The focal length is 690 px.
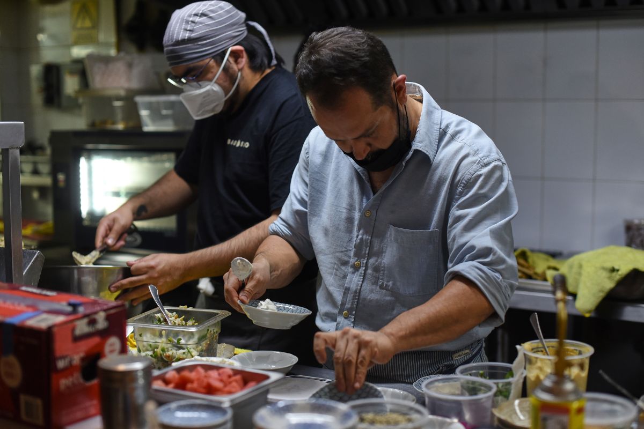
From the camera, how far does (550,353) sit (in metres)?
1.43

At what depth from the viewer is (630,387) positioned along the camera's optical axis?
2.71 metres

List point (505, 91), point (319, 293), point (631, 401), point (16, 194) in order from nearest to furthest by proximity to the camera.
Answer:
point (631, 401)
point (16, 194)
point (319, 293)
point (505, 91)

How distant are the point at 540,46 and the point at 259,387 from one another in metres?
2.43

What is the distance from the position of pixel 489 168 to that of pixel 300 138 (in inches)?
34.1

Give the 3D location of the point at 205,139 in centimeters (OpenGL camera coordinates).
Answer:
(-44, 28, -261)

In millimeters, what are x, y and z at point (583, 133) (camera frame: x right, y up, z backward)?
(1176, 363, -3119)

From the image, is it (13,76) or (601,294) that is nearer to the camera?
(601,294)

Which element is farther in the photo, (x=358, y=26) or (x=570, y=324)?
(x=358, y=26)

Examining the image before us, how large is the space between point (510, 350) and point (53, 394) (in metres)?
2.16

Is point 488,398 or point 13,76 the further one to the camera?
point 13,76

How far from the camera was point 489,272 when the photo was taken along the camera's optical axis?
1.53 metres

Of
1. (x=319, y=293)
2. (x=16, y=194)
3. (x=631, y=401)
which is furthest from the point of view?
(x=319, y=293)

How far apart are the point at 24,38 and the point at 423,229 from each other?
12.6 feet

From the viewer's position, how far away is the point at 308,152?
199cm

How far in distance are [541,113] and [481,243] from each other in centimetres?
185

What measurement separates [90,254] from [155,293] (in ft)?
2.06

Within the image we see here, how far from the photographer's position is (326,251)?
1.87 m

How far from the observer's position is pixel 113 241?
2.49 metres

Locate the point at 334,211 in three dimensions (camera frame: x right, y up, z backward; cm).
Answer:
(3, 1, -186)

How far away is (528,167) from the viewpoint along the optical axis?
325cm

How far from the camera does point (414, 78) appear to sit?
3.48 meters

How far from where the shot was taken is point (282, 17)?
363 cm
